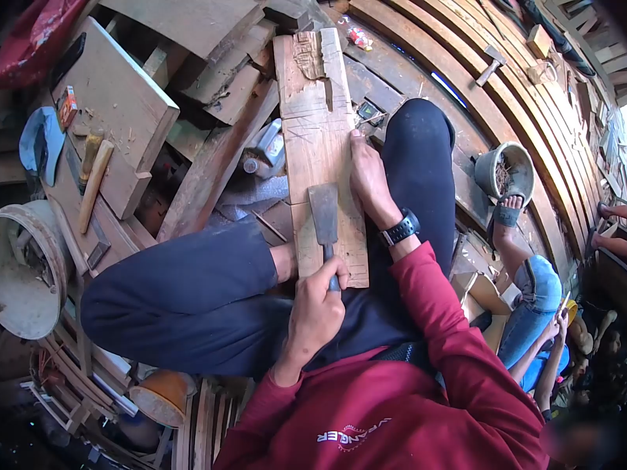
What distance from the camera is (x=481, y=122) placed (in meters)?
0.786

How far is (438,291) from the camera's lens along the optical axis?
324 mm

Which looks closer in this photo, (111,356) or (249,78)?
(249,78)

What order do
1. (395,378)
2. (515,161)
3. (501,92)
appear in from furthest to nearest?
1. (515,161)
2. (501,92)
3. (395,378)

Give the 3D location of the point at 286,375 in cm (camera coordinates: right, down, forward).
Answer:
(-3.6, 19.5, 29.3)

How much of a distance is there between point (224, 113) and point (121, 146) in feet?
0.670

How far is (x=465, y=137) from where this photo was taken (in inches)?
33.80

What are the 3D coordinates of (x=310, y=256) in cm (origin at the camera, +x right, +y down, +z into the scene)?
(-0.6, 3.6, 40.4)

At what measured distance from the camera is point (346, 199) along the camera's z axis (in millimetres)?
374

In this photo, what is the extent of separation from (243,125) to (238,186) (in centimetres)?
42.0

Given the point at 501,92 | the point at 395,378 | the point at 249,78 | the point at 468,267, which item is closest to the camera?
the point at 395,378

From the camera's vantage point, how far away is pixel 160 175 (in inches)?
36.24

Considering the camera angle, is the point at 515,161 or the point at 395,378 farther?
the point at 515,161

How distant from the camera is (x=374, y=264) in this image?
1.357ft

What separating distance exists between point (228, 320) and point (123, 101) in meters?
0.402

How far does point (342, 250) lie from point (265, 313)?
168 millimetres

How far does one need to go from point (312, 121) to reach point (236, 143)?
0.273 metres

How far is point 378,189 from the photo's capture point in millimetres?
327

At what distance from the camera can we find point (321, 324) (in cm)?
27.7

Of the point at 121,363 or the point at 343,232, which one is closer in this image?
the point at 343,232

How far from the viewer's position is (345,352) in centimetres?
37.0

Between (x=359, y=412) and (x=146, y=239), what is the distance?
2.034 feet

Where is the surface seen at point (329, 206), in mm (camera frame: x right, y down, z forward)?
(23, -41, 356)
